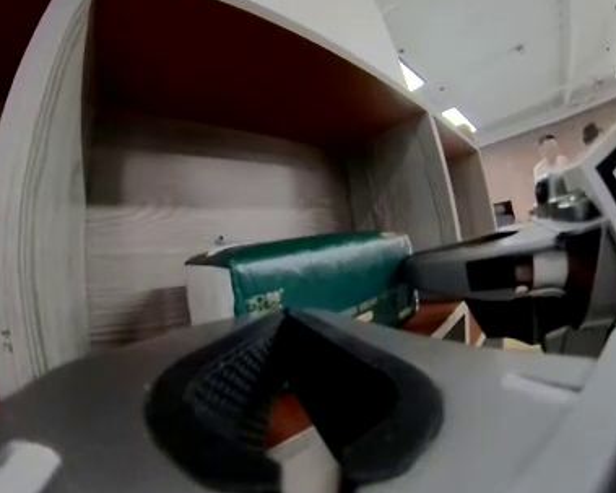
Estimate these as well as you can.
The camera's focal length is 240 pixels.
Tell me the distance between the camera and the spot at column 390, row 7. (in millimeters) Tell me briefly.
Approximately 1342 mm.
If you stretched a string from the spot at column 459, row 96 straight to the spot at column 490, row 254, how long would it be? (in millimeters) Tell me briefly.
Around 3954 mm, point to point.
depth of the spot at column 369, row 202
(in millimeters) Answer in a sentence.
The depth is 308 mm.
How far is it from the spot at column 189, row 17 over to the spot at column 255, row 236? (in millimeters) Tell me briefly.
Around 189 mm.
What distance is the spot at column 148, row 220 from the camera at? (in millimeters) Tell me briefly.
Around 171 mm.
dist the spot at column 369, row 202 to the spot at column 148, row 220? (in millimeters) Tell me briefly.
Straight line: 250 mm.
